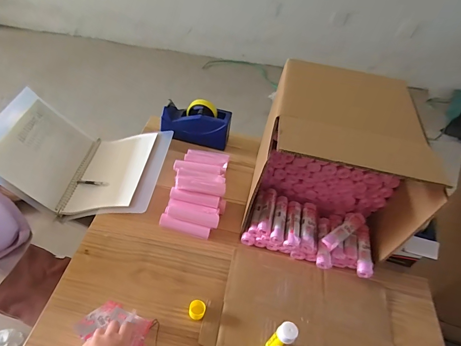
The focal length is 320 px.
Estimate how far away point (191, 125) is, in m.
0.889
